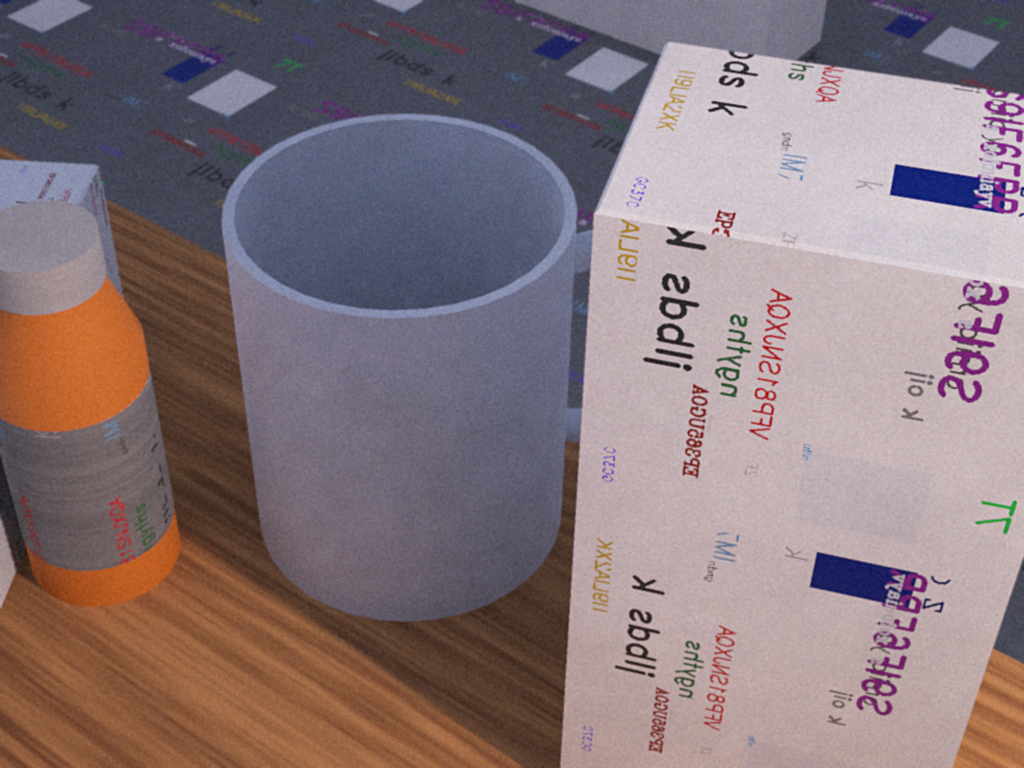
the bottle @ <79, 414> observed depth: 39.8 centimeters
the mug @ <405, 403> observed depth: 38.9 centimeters
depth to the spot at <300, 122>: 188.6 centimeters
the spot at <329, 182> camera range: 44.3 centimeters
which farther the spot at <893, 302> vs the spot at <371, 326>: the spot at <371, 326>
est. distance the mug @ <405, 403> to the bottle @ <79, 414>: 8.4 centimeters
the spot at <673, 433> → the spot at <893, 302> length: 5.5 centimeters
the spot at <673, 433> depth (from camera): 31.2 centimeters
